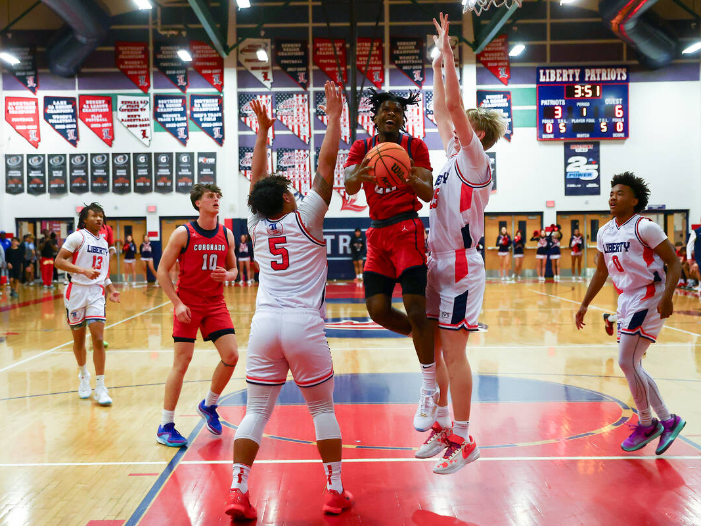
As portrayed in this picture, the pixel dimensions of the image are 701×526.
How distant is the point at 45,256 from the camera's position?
18956 mm

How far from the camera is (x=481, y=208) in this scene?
145 inches

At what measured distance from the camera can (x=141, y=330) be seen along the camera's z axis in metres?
9.87

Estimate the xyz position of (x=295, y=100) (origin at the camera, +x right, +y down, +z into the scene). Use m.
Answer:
(-1.91, -5.62, 20.94)

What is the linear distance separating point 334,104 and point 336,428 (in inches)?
70.7

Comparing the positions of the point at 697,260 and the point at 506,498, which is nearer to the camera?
the point at 506,498

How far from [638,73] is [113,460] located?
21973 millimetres

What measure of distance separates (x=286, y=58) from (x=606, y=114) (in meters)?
11.3

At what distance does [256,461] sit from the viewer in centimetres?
394

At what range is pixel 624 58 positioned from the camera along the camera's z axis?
68.4 ft

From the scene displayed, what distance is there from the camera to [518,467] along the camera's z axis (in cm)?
375

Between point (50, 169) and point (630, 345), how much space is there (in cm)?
2123

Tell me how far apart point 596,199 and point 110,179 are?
16955 millimetres

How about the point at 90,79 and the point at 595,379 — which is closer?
the point at 595,379

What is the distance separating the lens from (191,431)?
4.65m

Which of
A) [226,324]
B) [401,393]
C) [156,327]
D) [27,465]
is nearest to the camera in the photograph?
[27,465]

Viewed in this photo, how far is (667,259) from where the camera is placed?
3929 mm

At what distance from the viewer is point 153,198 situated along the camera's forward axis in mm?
21010

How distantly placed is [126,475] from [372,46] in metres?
17.5

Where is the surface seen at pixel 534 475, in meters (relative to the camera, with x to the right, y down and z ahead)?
(1.11, 1.28, 3.61)

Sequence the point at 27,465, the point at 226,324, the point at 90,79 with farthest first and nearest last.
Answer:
the point at 90,79 → the point at 226,324 → the point at 27,465

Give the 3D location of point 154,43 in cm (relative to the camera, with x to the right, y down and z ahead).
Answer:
(-673, -756, 2085)

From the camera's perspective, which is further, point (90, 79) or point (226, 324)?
point (90, 79)
